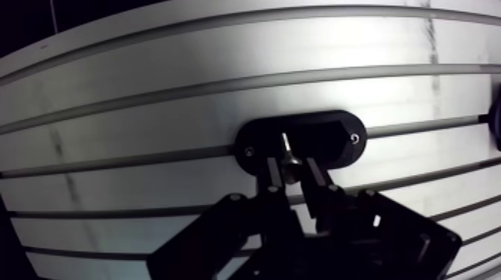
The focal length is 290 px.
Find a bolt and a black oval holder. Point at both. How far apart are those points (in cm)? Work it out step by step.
Bolt: at (285, 149), depth: about 18.9 cm
Black oval holder: at (329, 134), depth: about 20.5 cm
Difference across the image: about 3.7 cm
Depth difference = 20.5 - 18.9 = 1.6 cm
Straight-line distance = sqrt(difference across the image^2 + depth difference^2) = sqrt(3.7^2 + 1.6^2) = 4.0 cm
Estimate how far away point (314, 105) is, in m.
0.213
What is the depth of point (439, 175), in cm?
22.9
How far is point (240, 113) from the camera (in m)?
0.216
